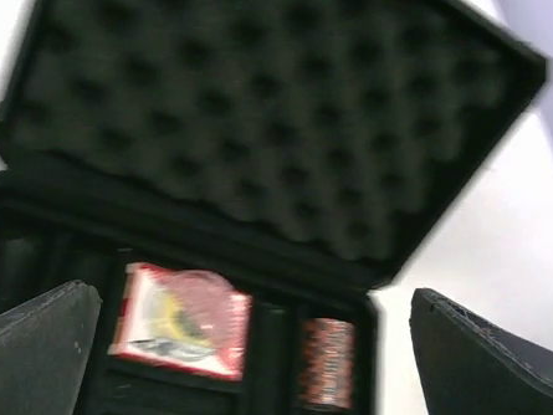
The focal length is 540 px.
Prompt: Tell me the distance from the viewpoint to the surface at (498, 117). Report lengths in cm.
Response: 40

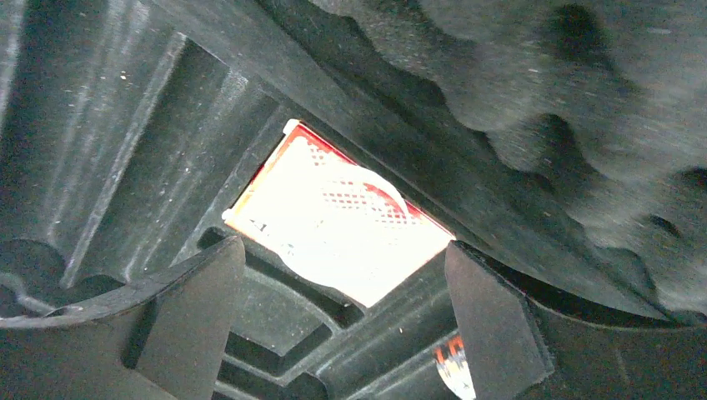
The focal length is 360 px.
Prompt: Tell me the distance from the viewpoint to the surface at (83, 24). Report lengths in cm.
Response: 14

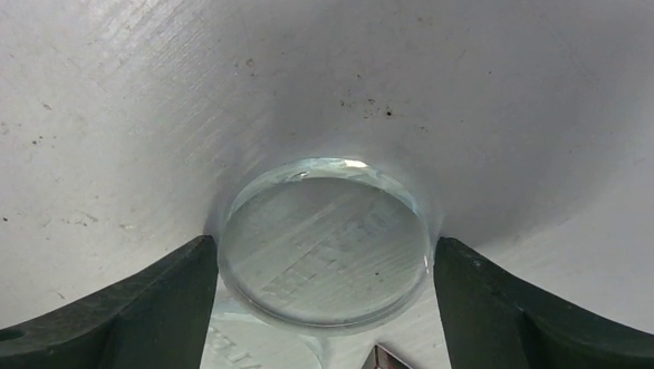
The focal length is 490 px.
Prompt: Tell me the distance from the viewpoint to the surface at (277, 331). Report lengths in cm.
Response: 17

